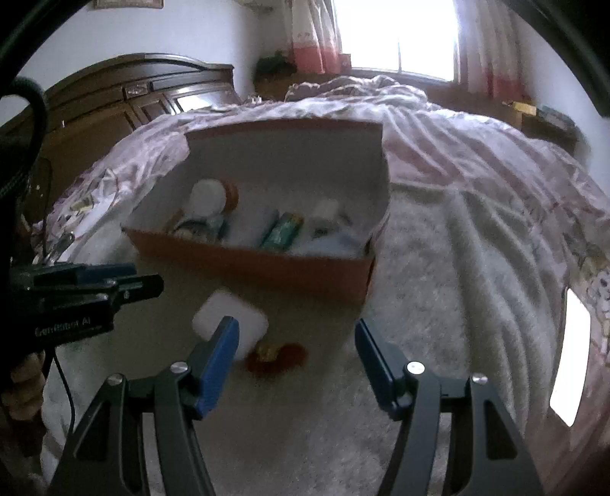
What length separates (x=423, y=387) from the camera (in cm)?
6.1

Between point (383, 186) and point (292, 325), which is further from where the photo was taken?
point (383, 186)

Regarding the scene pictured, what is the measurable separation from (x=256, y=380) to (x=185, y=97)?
1599 mm

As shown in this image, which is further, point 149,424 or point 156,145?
point 156,145

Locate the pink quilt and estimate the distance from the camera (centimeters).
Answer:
[476, 145], 32.0 centimeters

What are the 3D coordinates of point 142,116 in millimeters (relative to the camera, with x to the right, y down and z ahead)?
(-769, -730, 825)

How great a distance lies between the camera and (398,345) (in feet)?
0.495

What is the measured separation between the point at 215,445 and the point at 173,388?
10.4cm

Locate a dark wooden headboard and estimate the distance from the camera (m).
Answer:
[126,99], 0.753 m

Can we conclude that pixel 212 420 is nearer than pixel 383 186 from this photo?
Yes

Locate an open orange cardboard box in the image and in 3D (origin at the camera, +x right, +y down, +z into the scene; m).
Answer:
(266, 263), at (-0.020, 0.001, 0.167)

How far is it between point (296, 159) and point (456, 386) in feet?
0.924

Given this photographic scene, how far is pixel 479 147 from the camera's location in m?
0.314

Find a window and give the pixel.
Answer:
[396, 34]

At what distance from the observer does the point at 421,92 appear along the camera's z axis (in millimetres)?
848

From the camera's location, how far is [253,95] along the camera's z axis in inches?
67.44

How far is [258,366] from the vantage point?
14.7 centimetres

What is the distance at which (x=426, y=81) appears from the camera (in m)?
1.562

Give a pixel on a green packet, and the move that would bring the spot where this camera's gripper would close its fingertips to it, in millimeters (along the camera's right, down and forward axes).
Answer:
(282,231), offset (-13, -65, 95)

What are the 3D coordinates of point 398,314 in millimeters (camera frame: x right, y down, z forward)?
(81, 42, 167)

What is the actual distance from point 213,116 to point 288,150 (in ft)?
2.177

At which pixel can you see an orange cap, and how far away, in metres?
(231, 193), 0.249 metres

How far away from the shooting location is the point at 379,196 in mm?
242
